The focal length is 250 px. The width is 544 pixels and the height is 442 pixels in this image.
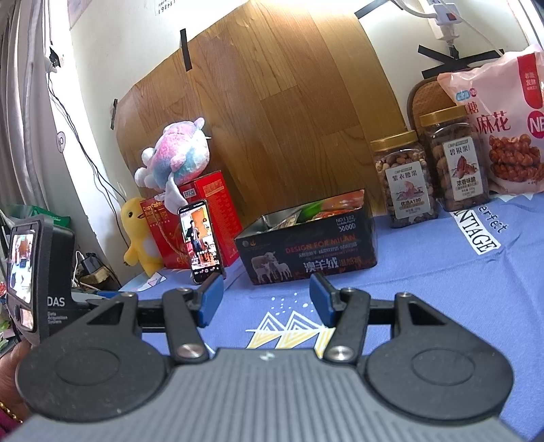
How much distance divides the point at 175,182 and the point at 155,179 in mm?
49

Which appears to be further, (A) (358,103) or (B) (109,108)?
(B) (109,108)

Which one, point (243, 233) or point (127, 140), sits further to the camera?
point (127, 140)

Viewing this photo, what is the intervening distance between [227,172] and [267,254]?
0.973 ft

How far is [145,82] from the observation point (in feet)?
1.90

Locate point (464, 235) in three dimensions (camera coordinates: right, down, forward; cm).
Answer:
(27.1, 2.3, 26.6)

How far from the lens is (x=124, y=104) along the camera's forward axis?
63.4 centimetres

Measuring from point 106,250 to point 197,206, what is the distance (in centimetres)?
48.5

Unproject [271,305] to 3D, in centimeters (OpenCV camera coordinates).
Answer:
(0.8, 11.4, 31.9)

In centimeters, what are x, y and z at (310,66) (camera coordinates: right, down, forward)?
(8.9, -29.5, 42.7)

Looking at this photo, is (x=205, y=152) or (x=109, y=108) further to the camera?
(x=109, y=108)

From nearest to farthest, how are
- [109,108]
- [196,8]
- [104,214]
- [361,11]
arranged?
1. [361,11]
2. [196,8]
3. [109,108]
4. [104,214]

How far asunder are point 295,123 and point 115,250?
703 mm

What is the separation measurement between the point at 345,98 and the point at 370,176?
0.536 ft

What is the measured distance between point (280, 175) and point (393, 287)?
36.4 cm

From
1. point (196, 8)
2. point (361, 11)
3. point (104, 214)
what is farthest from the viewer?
point (104, 214)

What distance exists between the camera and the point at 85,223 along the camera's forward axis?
27.69 inches

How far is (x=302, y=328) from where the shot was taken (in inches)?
10.04

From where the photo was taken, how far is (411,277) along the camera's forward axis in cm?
24.9

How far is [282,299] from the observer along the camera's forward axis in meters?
0.32

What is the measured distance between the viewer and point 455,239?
26.9cm

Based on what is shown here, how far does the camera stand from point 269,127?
0.51 meters

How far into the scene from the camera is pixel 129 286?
0.60 meters
